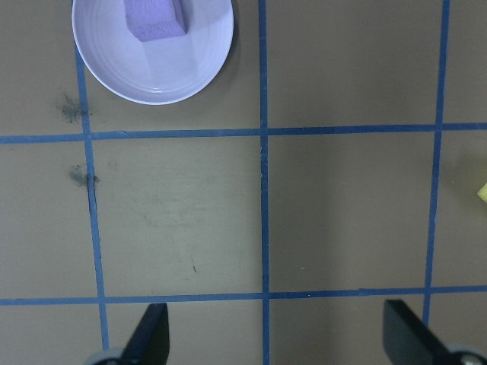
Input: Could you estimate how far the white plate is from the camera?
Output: Around 46.3 cm
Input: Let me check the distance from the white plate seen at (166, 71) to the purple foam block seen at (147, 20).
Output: Around 7.6 cm
